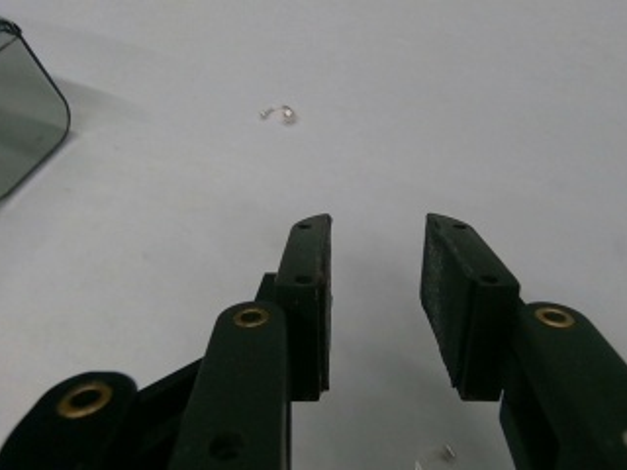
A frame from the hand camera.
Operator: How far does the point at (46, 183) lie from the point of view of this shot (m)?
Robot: The point at (46, 183) sits about 0.185 meters away.
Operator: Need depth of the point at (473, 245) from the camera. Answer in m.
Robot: Around 0.083 meters.
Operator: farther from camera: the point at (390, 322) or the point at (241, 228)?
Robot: Looks like the point at (241, 228).
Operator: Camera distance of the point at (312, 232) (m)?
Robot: 0.094 meters or so.
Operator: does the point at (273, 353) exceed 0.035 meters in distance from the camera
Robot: Yes
